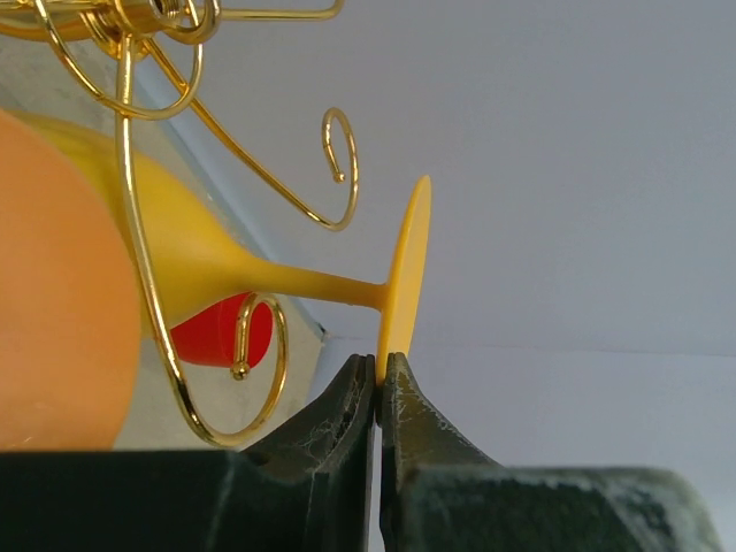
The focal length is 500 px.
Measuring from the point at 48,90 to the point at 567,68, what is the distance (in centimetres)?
46.3

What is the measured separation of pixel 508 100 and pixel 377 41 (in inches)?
5.40

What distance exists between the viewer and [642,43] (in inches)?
15.67

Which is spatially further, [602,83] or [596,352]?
[596,352]

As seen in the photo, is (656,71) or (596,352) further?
(596,352)

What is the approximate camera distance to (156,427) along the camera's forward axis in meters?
0.58

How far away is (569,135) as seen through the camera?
0.49m

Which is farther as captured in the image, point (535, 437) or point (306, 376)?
point (306, 376)

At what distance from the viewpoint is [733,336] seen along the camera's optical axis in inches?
28.55

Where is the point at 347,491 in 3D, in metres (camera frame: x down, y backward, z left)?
(0.030, -0.068, 0.003)

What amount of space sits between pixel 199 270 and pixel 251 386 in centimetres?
63.2

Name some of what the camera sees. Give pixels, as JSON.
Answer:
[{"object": "wine glass rack", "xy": [142, 230]}, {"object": "yellow wine glass", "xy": [406, 277]}]

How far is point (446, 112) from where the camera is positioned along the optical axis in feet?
1.66

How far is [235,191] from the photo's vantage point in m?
0.69

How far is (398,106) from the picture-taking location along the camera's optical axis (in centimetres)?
51.5

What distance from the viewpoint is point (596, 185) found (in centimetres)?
53.9

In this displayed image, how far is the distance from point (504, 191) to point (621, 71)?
18.7cm

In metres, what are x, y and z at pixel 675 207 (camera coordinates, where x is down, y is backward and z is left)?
(-0.079, -0.539, -0.353)
